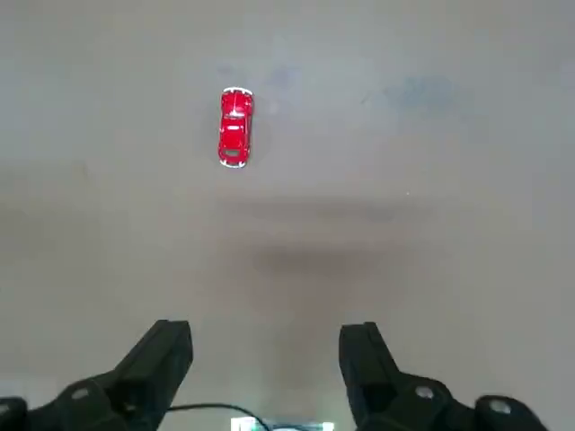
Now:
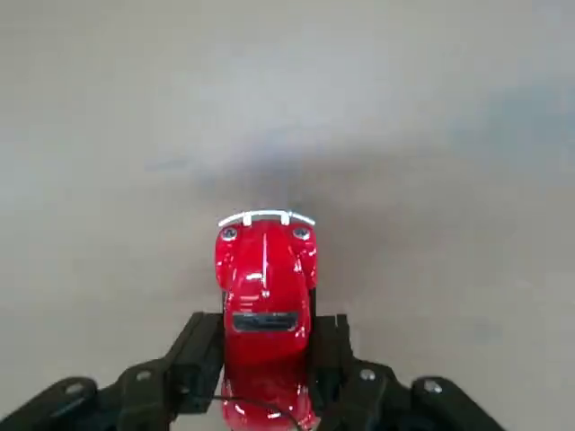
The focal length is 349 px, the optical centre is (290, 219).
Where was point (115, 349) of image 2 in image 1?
[168, 170]
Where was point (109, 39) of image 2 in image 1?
out of view
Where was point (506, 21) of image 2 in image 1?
[423, 38]
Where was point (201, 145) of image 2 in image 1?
[248, 63]
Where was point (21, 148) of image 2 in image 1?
[152, 40]
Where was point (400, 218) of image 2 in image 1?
[345, 132]
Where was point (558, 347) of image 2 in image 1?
[418, 234]
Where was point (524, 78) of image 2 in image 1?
[427, 71]
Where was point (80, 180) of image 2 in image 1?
[178, 66]
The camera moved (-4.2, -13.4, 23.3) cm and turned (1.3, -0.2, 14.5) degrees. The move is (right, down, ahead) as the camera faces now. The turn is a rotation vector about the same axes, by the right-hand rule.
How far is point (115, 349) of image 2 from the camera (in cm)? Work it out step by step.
Match in image 1: (168, 170)
Lens distortion: small
Corrected for the turn = (168, 170) rotated by (-1.3, 0.2, -14.5) degrees = (162, 210)
Disparity in y = 210 - 349 = -139 px
Pixels from centre = 210 - 219 = -9 px
Depth = (focal length * move down - pixels from centre * move ahead) / disparity = (349 * (-13.4) - (-9) * 23.3) / (-139) = (-4676.6 - (-209.7)) / (-139) = -4466.9 / (-139) = 32.1 cm
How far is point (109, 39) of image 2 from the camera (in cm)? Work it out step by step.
Match in image 1: out of view, so can't triangulate
Depth by eye ≈ 26.0 cm
